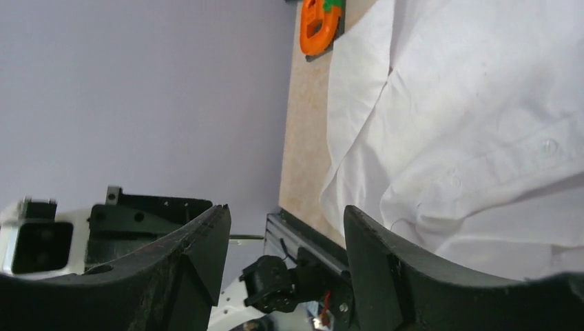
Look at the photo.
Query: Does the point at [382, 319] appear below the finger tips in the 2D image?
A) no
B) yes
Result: B
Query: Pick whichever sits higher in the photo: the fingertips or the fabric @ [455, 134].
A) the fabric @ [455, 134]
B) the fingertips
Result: A
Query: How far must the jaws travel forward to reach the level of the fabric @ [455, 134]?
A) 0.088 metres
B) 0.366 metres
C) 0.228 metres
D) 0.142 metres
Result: D
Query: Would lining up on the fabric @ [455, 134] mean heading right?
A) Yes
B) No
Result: A
